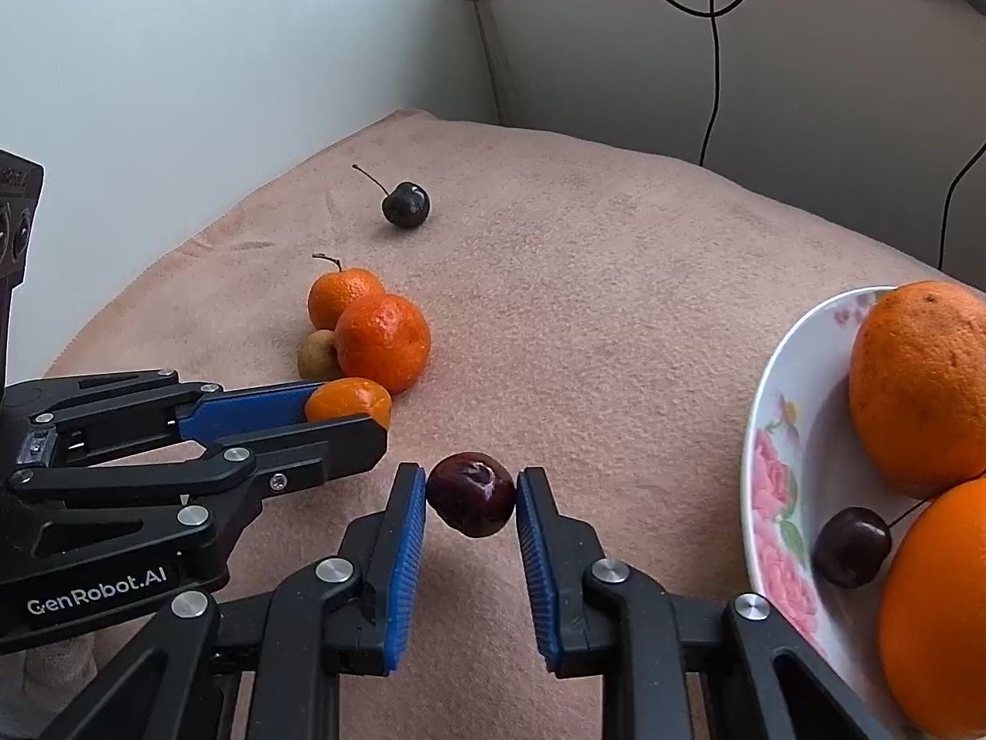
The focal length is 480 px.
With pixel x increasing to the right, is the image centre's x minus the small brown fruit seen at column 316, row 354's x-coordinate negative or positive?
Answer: positive
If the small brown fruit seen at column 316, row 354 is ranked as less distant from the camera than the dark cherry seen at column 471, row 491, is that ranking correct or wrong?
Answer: wrong
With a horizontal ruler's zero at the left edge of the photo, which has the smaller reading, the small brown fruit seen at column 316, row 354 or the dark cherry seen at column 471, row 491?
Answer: the small brown fruit
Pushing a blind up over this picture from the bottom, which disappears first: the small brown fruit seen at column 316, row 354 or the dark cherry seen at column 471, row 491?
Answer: the dark cherry
